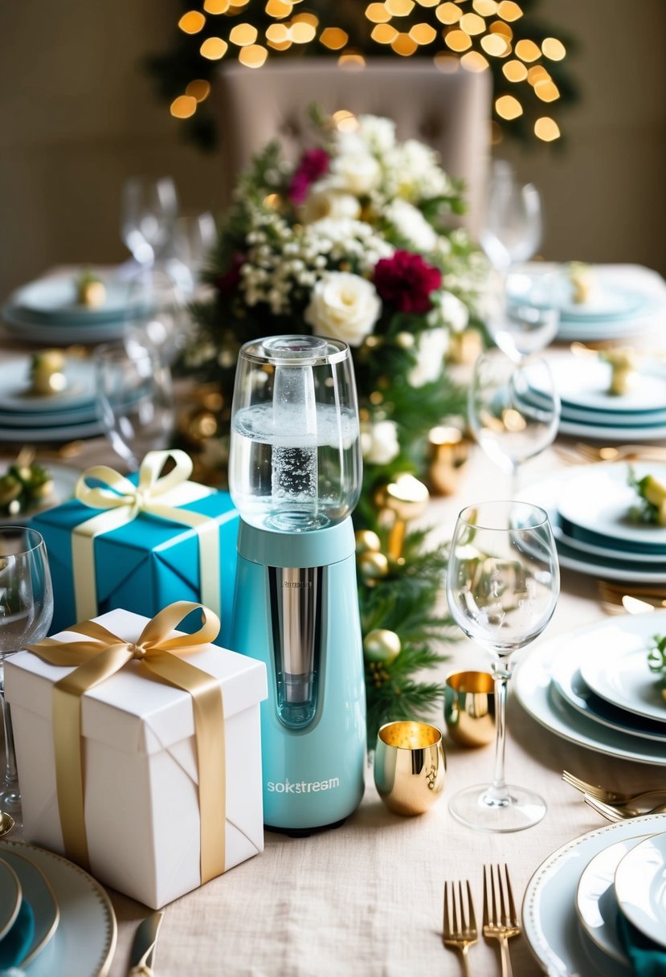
Can I get the width of the teal wrapped gift box near (141, 561)?
(a) 27.0 centimetres (b) 13.6 centimetres (c) 106.0 centimetres (d) 53.5 centimetres
(b)
Please estimate the real-world length of the sodastream sparkling water maker near (299, 570), taking its longest visible dimension.
(a) 59.2 centimetres (b) 33.3 centimetres (c) 18.7 centimetres (d) 10.5 centimetres
(b)
Give me the longest visible dimension of the wine glass near (502, 627).
(a) 12.9 centimetres (b) 4.5 centimetres (c) 21.9 centimetres (d) 7.6 centimetres
(c)
